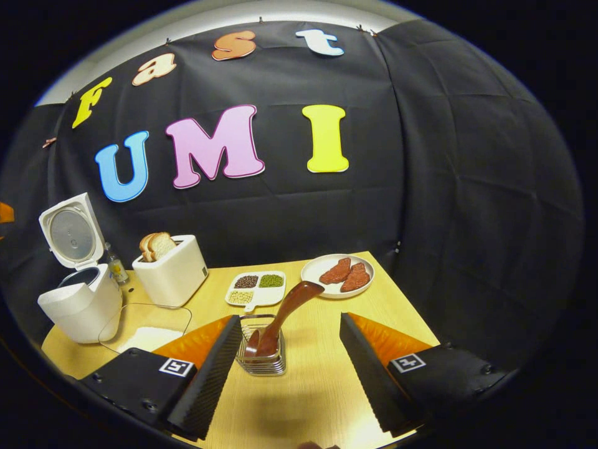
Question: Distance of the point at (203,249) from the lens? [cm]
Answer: 71.9 cm

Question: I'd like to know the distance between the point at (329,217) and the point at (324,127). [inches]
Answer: 15.1 in

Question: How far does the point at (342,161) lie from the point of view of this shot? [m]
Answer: 0.693 m

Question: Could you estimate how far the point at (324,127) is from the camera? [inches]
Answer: 25.6 in

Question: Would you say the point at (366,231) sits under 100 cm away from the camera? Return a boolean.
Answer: true

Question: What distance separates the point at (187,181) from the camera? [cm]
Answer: 63.7 cm

